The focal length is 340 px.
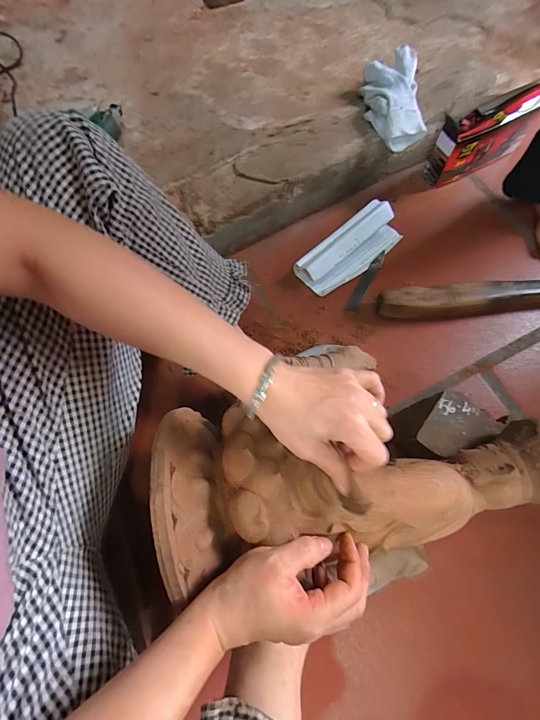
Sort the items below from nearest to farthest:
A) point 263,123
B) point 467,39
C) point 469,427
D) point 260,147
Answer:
point 469,427, point 260,147, point 263,123, point 467,39

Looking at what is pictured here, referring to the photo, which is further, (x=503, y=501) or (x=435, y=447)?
(x=435, y=447)

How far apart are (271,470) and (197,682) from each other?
149mm

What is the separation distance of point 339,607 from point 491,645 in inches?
13.88

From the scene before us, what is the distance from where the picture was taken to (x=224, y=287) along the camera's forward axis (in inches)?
17.65

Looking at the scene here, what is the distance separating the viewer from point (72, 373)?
341mm

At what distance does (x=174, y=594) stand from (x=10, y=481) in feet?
0.558

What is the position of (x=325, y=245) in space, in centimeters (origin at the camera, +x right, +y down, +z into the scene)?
(10.0, -20.6, 60.8)

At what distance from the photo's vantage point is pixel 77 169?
1.064 ft

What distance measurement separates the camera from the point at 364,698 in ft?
1.381

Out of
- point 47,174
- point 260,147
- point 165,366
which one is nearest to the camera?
point 47,174

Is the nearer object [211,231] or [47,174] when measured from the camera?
[47,174]

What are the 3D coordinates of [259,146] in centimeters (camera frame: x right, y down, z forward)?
(-1.9, -39.5, 62.4)

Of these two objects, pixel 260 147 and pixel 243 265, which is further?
pixel 260 147

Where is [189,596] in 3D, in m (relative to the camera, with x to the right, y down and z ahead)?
(-0.066, 0.194, 0.285)

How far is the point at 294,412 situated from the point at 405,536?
0.171 meters

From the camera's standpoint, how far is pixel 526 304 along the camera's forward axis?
1.957 feet

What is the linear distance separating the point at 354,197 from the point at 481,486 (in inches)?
23.10

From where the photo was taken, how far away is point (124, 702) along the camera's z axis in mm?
224

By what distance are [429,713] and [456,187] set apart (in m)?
0.867

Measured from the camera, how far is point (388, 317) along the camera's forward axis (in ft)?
1.925

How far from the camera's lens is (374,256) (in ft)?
2.112

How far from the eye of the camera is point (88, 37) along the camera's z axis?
82.9 cm
